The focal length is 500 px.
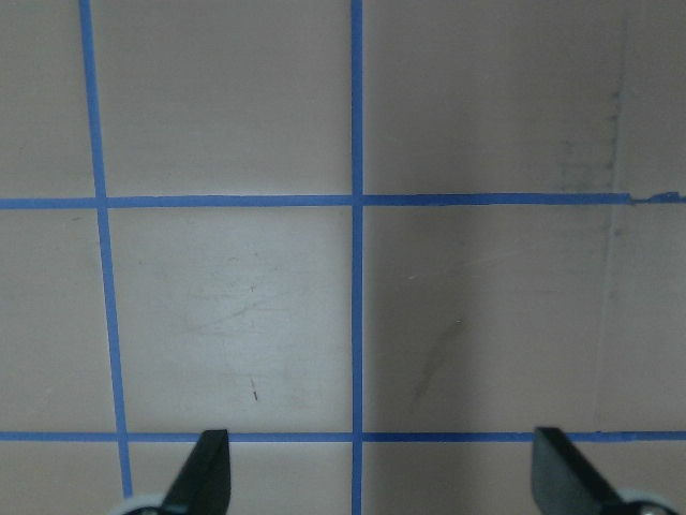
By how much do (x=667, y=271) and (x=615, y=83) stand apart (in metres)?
0.183

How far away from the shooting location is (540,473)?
0.458 feet

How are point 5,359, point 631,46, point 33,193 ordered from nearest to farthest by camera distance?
point 631,46, point 33,193, point 5,359

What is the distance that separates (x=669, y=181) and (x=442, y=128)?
0.708 ft

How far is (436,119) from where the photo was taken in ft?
1.470

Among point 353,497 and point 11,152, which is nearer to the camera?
point 11,152

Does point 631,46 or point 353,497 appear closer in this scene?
point 631,46

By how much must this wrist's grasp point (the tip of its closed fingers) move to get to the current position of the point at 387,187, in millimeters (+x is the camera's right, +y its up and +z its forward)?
(25, 123, 299)

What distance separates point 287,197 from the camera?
1.517 ft

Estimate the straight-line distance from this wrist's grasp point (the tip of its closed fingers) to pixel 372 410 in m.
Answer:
0.352

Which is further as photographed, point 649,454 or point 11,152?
point 649,454

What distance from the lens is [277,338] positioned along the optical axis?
48.7 cm

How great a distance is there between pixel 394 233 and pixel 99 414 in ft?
1.153

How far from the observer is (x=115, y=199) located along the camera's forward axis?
465mm

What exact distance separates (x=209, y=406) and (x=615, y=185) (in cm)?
44.5

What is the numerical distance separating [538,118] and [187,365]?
1.339ft

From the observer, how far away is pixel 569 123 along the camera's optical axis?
0.447m

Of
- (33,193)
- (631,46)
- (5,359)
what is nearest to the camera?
(631,46)

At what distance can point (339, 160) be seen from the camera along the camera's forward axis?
45.6 cm

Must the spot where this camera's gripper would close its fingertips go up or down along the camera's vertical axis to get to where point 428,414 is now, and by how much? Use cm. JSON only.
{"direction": "down", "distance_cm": 10.0}

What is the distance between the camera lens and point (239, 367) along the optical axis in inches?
19.41

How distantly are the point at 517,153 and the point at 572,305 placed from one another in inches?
6.11

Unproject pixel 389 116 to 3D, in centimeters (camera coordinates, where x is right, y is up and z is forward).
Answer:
(3.8, 12.7, 44.8)

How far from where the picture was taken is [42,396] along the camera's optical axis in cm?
50.2

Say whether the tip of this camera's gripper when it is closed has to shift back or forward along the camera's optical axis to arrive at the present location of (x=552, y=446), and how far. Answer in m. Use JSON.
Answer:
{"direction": "back", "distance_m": 0.028}

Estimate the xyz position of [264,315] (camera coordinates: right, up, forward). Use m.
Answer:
(-0.081, -0.058, 0.483)

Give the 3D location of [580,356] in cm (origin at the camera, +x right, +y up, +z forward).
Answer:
(22.8, -9.8, 48.6)
